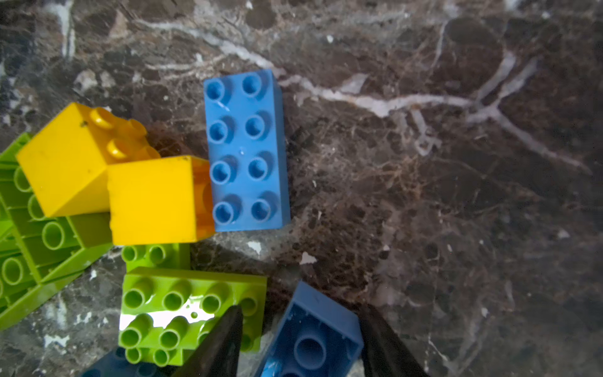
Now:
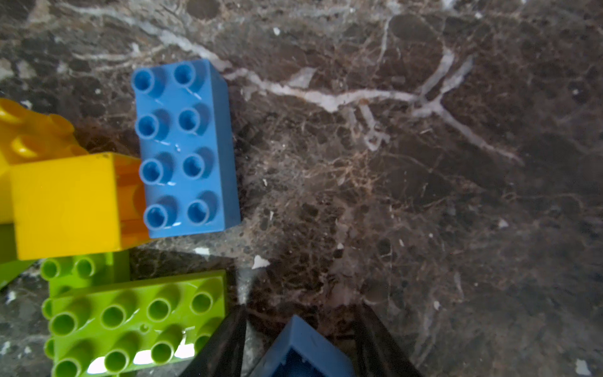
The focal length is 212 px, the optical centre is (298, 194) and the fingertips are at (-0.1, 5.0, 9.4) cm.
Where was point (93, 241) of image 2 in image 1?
[173, 231]
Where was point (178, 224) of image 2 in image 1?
[242, 220]
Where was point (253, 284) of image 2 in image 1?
[300, 278]
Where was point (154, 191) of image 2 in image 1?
[220, 190]
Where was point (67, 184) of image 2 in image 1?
[152, 182]
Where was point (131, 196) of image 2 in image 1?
[201, 193]
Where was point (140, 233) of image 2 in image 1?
[207, 226]
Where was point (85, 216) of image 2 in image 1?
[166, 210]
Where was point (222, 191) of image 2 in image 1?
[280, 192]
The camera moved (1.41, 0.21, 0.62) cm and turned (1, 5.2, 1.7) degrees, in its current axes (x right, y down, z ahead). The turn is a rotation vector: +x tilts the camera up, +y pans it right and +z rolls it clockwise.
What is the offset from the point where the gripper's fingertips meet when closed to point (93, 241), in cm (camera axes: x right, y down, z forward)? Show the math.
Same point in image 1: (173, 231)
Lens distortion: small
Without the rotation = (173, 231) rotated by (-1, -5.2, -1.7) degrees = (146, 241)
Shift in x = 146 - 93 = 53 px
Pixels from centre = 146 - 298 = -152 px
Depth = (focal length × move right - pixels from centre × move ahead) / shift = (212 × 1.41 - (-152) × 0.62) / 53 = (298.92 - (-94.24)) / 53 = 393.16 / 53 = 7.4 cm
Right of the camera = (x - centre x) × depth / focal length = (93 - 298) × 7.4 / 212 = -7.2 cm
Down from the camera = (y - centre y) × depth / focal length = (241 - 194) × 7.4 / 212 = 1.6 cm
Offset = (right, down, depth) - fingertips = (-7.2, 1.6, 7.4) - (-0.1, 5.0, 9.4) = (-7.1, -3.4, -2.0) cm
Is that point where the fingertips would close? no
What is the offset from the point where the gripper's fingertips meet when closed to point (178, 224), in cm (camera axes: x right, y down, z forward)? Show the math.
Same point in image 1: (242, 220)
Lens distortion: small
Without the rotation = (242, 220) rotated by (-1, -5.2, -1.7) degrees = (222, 227)
Shift in x = 222 - 178 = 44 px
Pixels from centre = 222 - 298 = -76 px
Depth = (focal length × move right - pixels from centre × move ahead) / shift = (212 × 1.41 - (-76) × 0.62) / 44 = (298.92 - (-47.12)) / 44 = 346.04 / 44 = 7.9 cm
Right of the camera = (x - centre x) × depth / focal length = (178 - 298) × 7.9 / 212 = -4.5 cm
Down from the camera = (y - centre y) × depth / focal length = (224 - 194) × 7.9 / 212 = 1.1 cm
Offset = (right, down, depth) - fingertips = (-4.5, 1.1, 7.9) - (-0.1, 5.0, 9.4) = (-4.4, -3.9, -1.5) cm
Is that point where the fingertips would close? no
